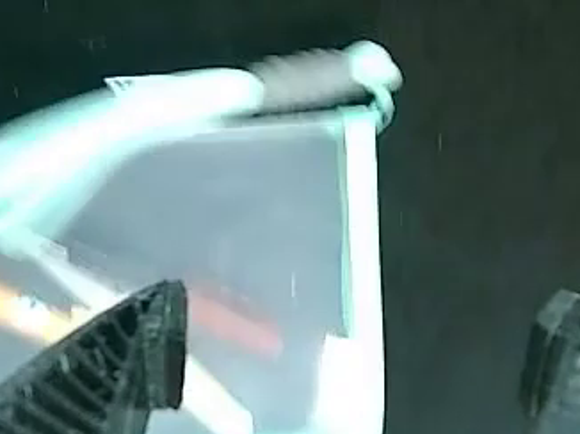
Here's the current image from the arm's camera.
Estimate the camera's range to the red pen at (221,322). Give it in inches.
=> 11.5
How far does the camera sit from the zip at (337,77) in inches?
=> 11.4
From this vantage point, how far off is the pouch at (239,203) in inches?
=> 11.5
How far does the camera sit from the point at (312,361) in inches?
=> 11.7
